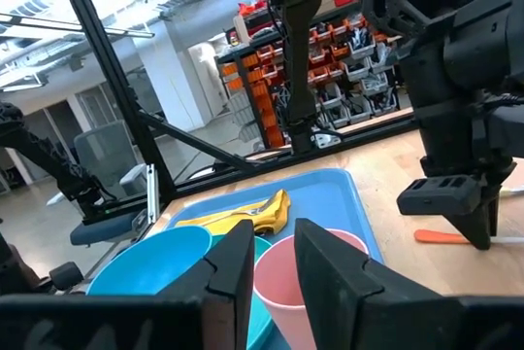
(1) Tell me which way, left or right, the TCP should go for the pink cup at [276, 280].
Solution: right
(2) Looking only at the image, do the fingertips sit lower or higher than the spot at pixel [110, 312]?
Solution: higher
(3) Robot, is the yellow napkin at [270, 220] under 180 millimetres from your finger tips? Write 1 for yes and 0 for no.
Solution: 0
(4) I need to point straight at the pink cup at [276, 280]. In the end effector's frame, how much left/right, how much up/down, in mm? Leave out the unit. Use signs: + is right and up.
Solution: (15, -98)
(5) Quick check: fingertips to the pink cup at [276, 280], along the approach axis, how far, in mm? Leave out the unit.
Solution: 95
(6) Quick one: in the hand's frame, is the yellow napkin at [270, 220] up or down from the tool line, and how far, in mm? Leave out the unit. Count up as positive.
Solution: -160
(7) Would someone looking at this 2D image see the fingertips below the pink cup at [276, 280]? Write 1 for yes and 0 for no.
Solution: 0
